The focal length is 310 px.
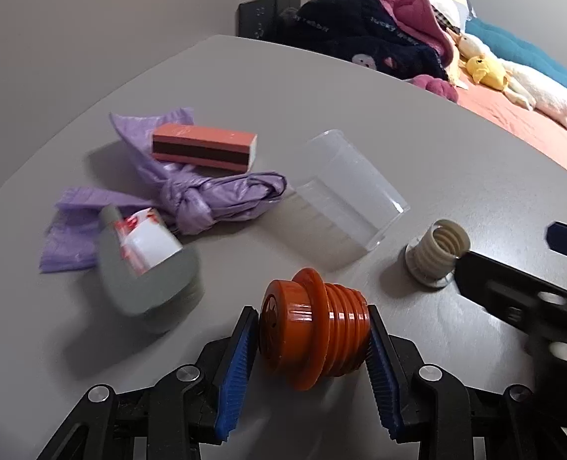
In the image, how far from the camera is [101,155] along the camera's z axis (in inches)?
7.79

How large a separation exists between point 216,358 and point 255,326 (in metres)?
0.025

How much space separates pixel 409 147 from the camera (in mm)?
216

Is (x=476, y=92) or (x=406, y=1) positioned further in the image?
(x=476, y=92)

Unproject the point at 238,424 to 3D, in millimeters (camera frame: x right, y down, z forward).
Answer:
(-20, 79, 106)

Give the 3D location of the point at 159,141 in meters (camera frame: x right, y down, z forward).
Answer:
(-0.078, -0.055, 0.173)

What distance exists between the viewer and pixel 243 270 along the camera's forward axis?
148mm

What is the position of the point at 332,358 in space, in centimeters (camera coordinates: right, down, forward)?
(1.5, 4.1, 9.0)

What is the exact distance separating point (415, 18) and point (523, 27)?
2.497 meters

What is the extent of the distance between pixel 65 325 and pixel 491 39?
6.365 feet

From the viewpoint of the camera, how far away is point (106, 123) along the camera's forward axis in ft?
0.735

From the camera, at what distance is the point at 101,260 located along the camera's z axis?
8.2 centimetres

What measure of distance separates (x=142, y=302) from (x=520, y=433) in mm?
105

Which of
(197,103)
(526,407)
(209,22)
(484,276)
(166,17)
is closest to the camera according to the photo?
(526,407)

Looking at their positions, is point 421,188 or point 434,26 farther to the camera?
point 434,26

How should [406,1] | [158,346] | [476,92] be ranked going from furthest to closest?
[476,92]
[406,1]
[158,346]

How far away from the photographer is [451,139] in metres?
0.229

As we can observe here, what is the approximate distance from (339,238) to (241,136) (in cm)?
8.4

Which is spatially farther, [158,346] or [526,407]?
[158,346]

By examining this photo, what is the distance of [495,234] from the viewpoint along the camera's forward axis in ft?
0.560

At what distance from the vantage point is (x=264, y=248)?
157 millimetres

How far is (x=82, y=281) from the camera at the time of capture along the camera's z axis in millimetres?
139

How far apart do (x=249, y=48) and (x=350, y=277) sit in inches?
11.97
